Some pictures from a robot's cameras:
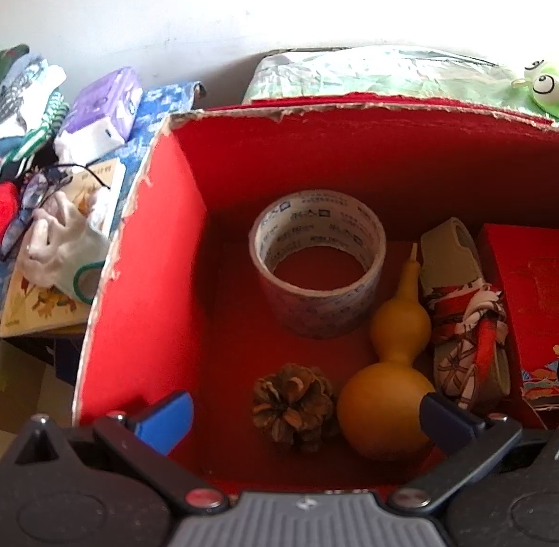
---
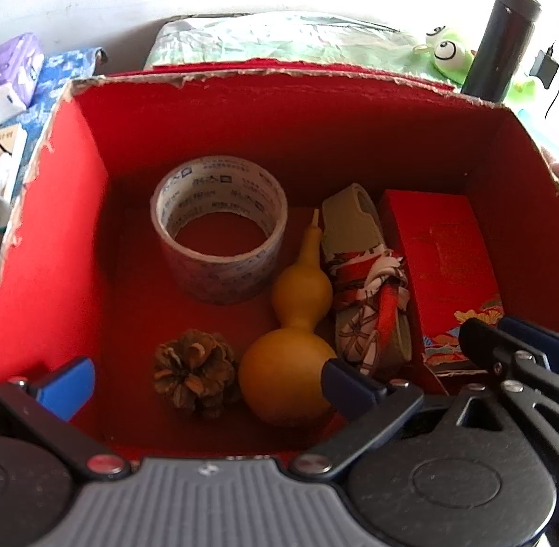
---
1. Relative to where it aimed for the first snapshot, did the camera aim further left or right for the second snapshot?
right
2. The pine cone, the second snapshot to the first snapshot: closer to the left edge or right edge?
right edge
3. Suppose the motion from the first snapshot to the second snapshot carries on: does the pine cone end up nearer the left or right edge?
left
